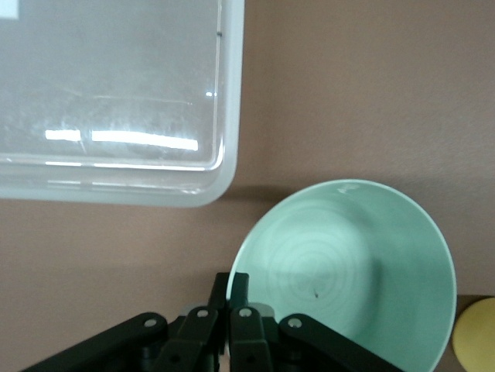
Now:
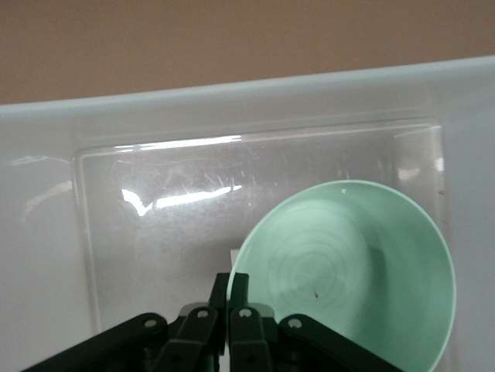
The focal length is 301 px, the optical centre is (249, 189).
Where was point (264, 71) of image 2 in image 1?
out of view
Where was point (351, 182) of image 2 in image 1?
moved
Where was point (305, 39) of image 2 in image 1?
out of view
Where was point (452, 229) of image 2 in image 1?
out of view
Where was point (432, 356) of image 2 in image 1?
moved
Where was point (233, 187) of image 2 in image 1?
out of view
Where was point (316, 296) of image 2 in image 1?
moved
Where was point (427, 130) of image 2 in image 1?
out of view
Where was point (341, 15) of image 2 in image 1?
out of view
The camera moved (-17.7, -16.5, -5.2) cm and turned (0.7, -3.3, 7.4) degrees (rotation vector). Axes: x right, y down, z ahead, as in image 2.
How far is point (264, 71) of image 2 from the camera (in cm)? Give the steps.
Same point in image 1: out of view, so can't triangulate
Estimated depth ≈ 23.8 cm
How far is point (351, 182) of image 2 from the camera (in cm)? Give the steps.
Same point in image 1: it moved, so can't triangulate
Estimated depth ≈ 15.1 cm
